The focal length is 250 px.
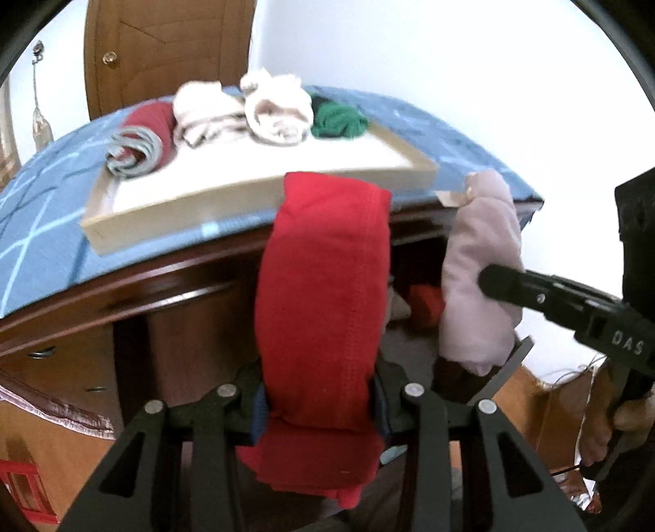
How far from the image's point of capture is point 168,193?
0.167m

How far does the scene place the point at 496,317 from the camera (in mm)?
162

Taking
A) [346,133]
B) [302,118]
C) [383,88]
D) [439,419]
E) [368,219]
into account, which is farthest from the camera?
[383,88]

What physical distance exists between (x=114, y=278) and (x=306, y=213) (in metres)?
0.138

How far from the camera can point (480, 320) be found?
16.4 cm

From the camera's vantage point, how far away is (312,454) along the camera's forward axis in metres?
0.075

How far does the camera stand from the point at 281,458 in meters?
0.075

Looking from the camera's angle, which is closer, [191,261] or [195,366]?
[191,261]

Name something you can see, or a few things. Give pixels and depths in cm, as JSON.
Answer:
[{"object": "red underwear", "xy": [324, 287], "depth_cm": 8.1}]

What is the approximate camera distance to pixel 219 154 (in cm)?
21.3

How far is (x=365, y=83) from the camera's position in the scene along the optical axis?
2.306ft

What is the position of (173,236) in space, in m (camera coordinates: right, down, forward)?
(-0.095, -0.028, 0.141)

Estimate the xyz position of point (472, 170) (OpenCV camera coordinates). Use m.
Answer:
(0.242, -0.174, 0.321)

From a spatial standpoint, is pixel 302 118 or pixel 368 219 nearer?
pixel 368 219

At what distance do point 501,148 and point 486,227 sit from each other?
62.1cm

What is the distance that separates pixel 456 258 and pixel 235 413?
6.85 inches

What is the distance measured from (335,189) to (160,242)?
0.392 ft

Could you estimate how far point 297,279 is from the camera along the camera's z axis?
0.081 m
